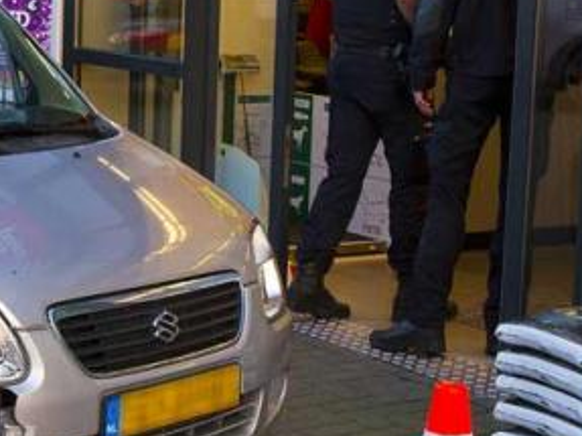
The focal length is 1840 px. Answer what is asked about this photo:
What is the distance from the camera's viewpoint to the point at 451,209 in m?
7.91

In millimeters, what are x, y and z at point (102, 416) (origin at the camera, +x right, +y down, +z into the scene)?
(-505, 536, 4929)

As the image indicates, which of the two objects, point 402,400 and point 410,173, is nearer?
point 402,400

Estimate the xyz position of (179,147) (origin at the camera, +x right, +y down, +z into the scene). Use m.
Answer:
(-0.59, -0.38, 9.81)

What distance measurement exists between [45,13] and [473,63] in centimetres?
250

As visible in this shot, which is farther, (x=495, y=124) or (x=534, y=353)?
(x=495, y=124)

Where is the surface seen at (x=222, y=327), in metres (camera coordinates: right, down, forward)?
(-0.20, 0.32, 5.37)

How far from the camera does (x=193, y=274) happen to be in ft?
17.4

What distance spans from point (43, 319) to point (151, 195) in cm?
89

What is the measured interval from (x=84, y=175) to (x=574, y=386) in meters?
1.61

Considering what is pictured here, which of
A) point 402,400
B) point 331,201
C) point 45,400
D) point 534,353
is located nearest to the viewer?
point 45,400

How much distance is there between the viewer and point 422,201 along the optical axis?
9019 millimetres

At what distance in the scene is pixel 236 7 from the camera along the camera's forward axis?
9606 mm

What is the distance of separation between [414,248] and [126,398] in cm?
426

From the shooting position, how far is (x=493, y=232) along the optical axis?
9123mm

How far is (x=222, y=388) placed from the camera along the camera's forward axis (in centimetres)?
533

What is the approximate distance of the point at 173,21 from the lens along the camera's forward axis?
32.4 ft

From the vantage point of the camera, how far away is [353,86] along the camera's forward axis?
337 inches

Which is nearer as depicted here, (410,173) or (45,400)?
(45,400)

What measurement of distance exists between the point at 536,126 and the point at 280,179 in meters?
2.01

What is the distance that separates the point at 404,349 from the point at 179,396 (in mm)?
2941

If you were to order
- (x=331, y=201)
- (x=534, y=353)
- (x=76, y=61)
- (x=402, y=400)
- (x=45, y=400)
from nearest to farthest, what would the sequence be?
(x=45, y=400) → (x=534, y=353) → (x=402, y=400) → (x=331, y=201) → (x=76, y=61)

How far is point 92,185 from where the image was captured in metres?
5.51
